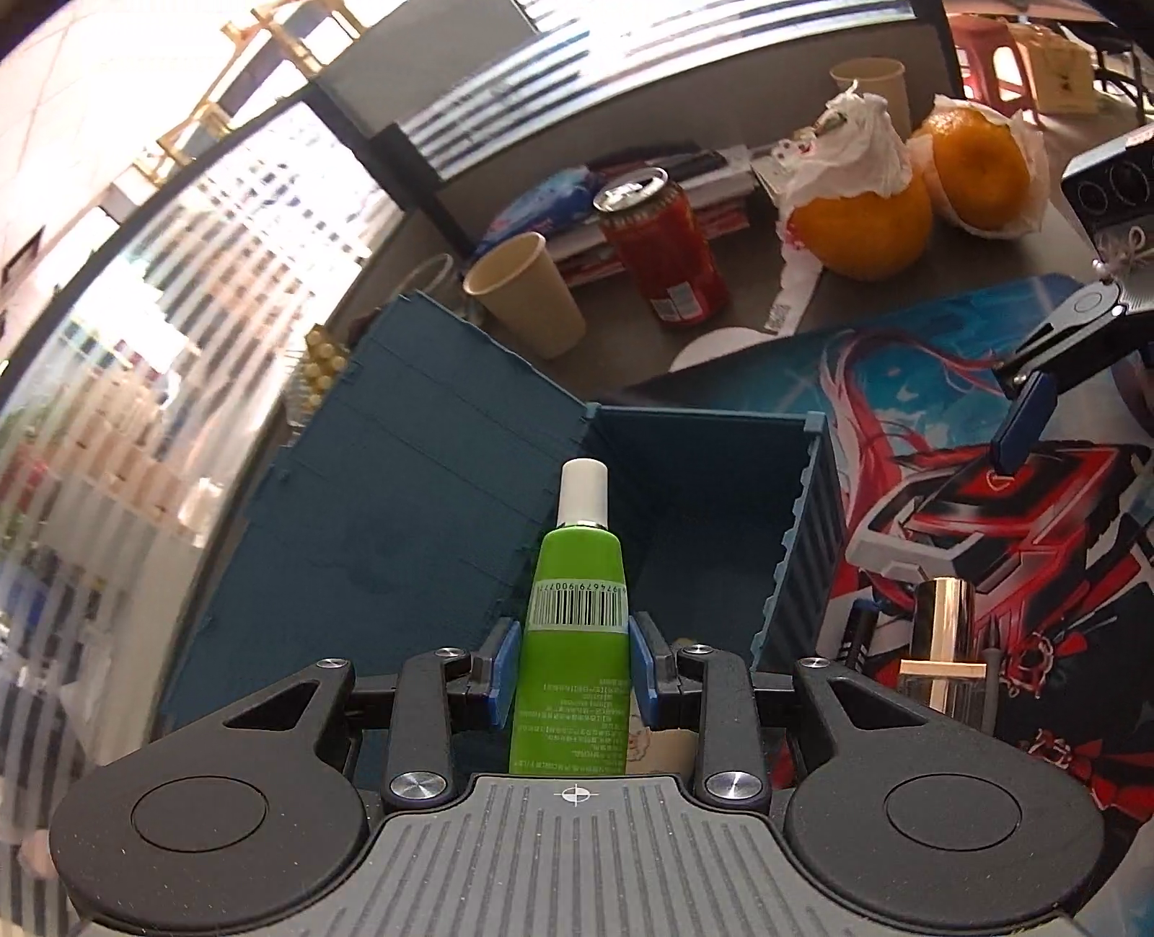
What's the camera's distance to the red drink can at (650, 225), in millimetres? 313 mm
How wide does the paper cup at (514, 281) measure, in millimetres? 62 mm
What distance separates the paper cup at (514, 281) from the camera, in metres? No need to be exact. 0.38 m
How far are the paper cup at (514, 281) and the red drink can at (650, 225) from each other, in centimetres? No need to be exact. 12 cm
